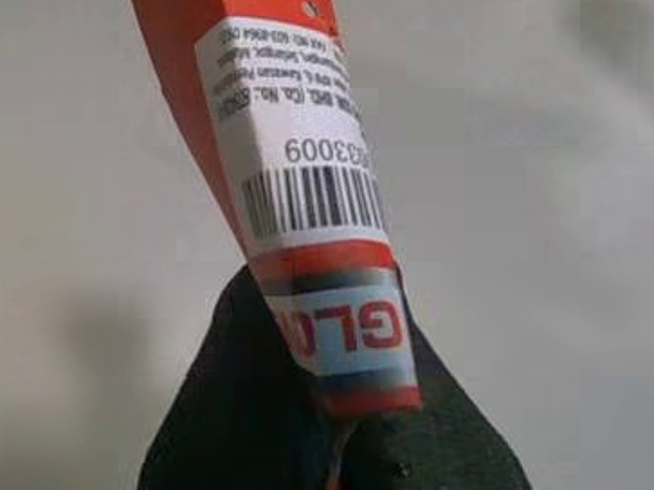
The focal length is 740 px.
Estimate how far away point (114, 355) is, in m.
0.206
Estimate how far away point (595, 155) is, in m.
0.323
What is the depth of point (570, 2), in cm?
44.6
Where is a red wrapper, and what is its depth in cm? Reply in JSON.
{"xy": [271, 107], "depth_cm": 5.9}
